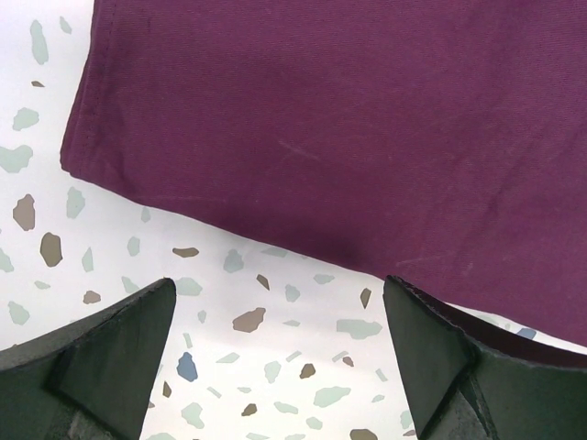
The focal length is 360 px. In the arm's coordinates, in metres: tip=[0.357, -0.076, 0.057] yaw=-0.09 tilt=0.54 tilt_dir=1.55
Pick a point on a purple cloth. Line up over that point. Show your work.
Purple cloth: pixel (380, 137)
Going straight down, the gripper lands at: (286, 243)
Offset right in the picture ≈ 0.045 m
Offset up in the picture ≈ 0.055 m
Picture right, in the arm's axes = (cos(yaw), sin(yaw)) = (cos(-0.09), sin(-0.09)) = (0.996, -0.090)
Picture up, in the arm's axes = (-sin(yaw), cos(yaw)) = (0.090, 0.996)
Move = offset right * picture right + offset up * picture up = 0.045 * (0.996, -0.090) + 0.055 * (0.090, 0.996) = (0.050, 0.051) m
Target = tip + move = (0.357, -0.076) + (0.050, 0.051) = (0.407, -0.025) m
Distance to move = sqrt(0.050^2 + 0.051^2) = 0.071 m
Already lined up (within 0.02 m)? 0.071 >= 0.02, so no
